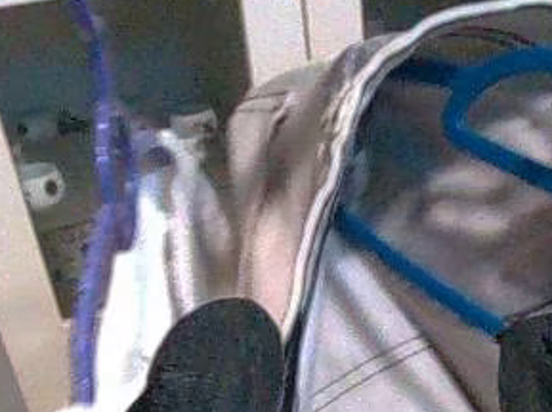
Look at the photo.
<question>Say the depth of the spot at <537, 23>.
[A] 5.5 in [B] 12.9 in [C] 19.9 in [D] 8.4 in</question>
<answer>[D] 8.4 in</answer>
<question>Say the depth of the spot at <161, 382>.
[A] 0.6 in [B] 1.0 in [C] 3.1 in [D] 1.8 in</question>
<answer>[C] 3.1 in</answer>
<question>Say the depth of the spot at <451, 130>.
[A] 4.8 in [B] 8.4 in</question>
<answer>[B] 8.4 in</answer>
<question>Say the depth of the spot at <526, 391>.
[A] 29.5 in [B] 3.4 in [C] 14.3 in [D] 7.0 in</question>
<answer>[B] 3.4 in</answer>
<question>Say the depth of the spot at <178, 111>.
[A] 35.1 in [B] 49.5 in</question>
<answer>[A] 35.1 in</answer>
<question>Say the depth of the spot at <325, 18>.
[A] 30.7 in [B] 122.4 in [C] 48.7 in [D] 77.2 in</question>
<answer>[A] 30.7 in</answer>
